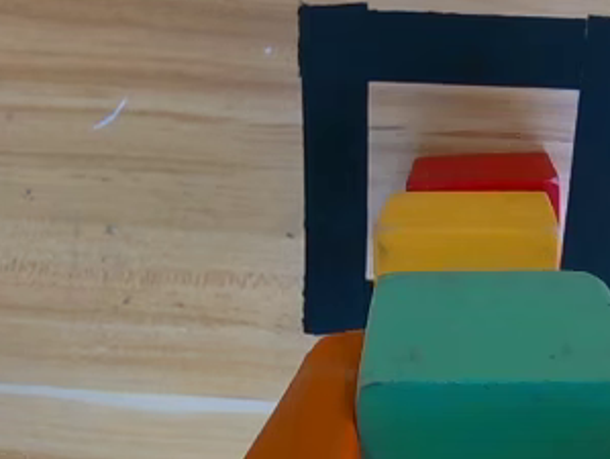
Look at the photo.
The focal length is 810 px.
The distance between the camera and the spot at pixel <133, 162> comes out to 10.5 inches.
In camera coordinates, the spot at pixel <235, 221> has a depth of 10.4 inches.
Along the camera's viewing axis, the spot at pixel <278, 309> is 10.6 inches out.
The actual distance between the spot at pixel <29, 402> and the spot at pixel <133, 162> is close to 3.9 inches.
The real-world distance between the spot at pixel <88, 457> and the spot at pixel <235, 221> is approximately 4.3 inches.
